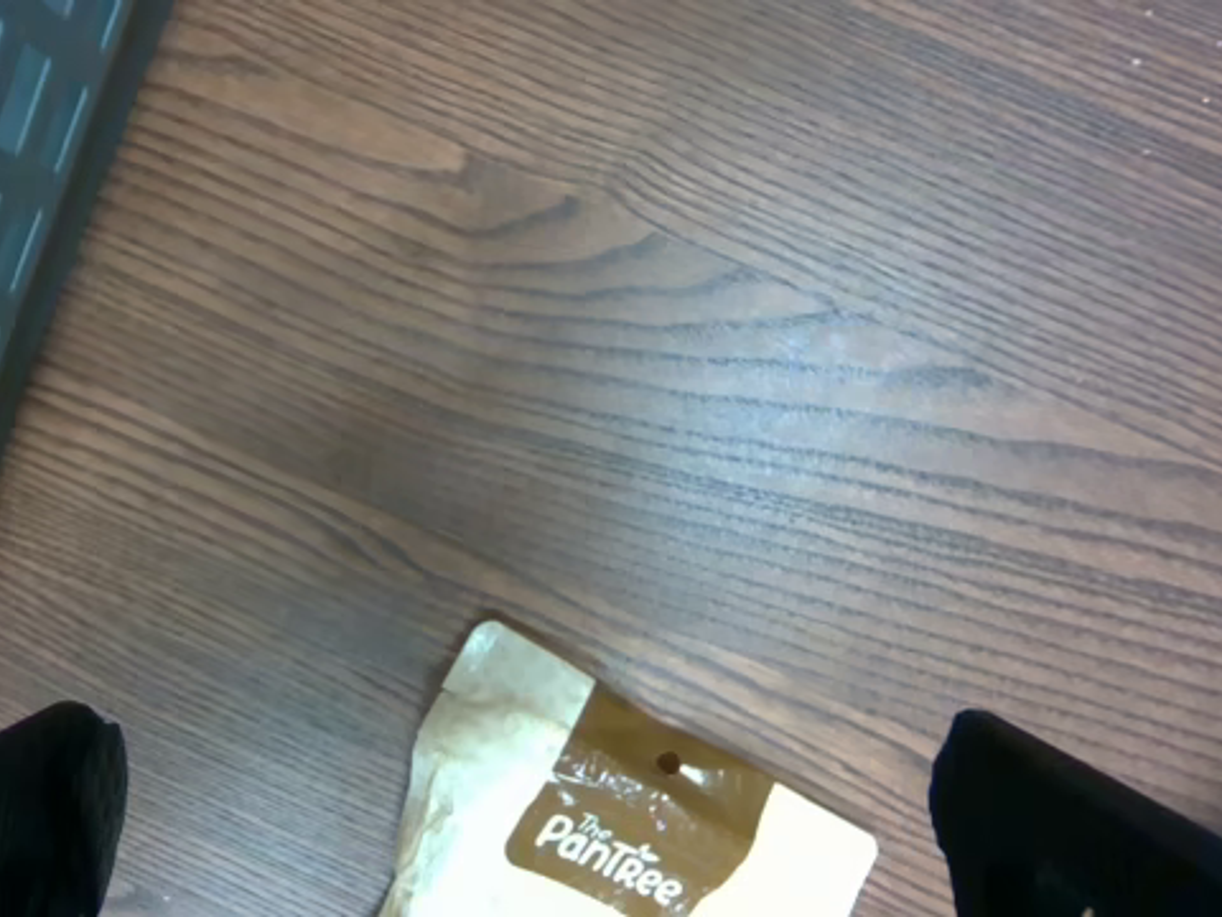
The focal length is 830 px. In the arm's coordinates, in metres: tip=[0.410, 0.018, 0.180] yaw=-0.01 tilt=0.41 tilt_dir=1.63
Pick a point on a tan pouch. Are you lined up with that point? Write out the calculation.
Tan pouch: pixel (581, 813)
Going straight down, the gripper lands at: (522, 536)
Gap right in the image ≈ 0.022 m
Gap up in the image ≈ -0.089 m
Image right, in the arm's axes = (cos(yaw), sin(yaw)) = (cos(-0.01), sin(-0.01)) = (1.000, -0.010)
Image up, in the arm's axes = (-sin(yaw), cos(yaw)) = (0.010, 1.000)
Move = gap right × image right + gap up × image up = 0.022 × (1.000, -0.010) + (-0.089) × (0.010, 1.000) = (0.021, -0.089) m
New position = tip + move = (0.410, 0.018) + (0.021, -0.089) = (0.431, -0.071) m
Length of the move = √(0.021² + (-0.089)²) = 0.091 m
Lined up (within 0.02 m)? 0.091 ≥ 0.02, so no
